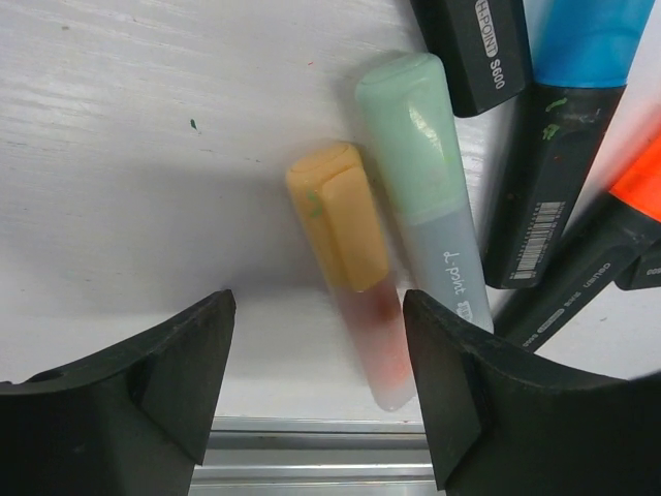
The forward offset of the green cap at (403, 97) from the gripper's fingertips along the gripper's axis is 13 mm.
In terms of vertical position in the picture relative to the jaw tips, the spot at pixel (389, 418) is further down.
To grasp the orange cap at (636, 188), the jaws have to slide right.
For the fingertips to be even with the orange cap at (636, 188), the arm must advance 19 mm.
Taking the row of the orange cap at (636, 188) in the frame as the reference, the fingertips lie below it.
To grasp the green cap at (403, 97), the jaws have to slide right.
